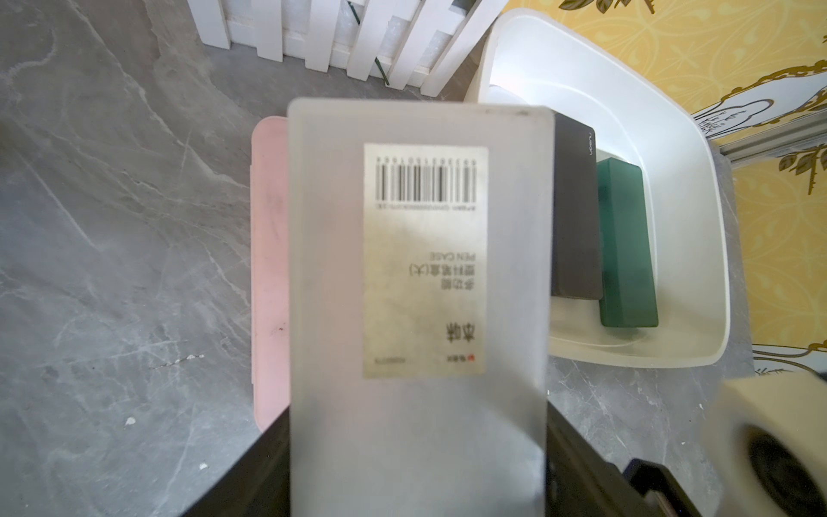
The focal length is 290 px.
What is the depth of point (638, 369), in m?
0.375
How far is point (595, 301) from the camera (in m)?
0.351
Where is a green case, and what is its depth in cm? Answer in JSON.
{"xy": [627, 304], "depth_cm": 33.2}
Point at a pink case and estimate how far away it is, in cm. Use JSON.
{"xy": [268, 171], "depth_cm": 19.7}
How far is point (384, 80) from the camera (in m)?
0.274
